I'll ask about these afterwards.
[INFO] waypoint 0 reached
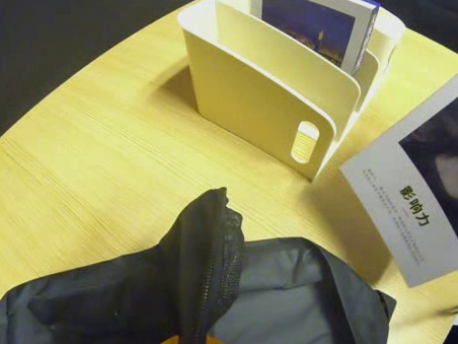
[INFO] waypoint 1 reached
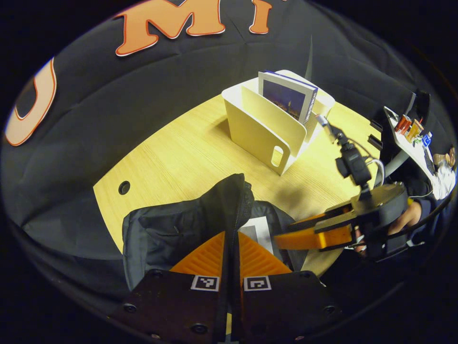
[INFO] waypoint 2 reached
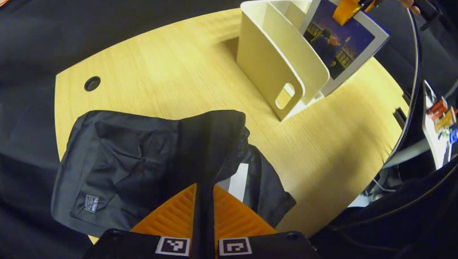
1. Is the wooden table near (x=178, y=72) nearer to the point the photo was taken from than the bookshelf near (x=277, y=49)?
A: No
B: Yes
A
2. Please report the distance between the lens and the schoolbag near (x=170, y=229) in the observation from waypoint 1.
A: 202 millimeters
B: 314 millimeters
B
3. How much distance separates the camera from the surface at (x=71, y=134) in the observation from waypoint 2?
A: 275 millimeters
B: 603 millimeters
A
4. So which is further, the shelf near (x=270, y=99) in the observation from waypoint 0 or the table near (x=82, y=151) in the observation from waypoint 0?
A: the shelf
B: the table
B
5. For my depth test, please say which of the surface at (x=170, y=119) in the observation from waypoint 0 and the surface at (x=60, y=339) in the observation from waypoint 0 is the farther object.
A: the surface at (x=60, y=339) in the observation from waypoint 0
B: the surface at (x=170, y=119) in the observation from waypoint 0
B
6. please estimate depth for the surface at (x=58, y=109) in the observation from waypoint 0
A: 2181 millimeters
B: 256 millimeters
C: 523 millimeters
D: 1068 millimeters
C
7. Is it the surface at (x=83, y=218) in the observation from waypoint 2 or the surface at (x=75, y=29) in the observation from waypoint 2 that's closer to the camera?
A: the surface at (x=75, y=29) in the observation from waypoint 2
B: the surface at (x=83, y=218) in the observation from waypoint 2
B
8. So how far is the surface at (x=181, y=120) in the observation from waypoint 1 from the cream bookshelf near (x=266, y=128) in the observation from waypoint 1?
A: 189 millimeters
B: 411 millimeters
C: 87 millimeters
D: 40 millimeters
B
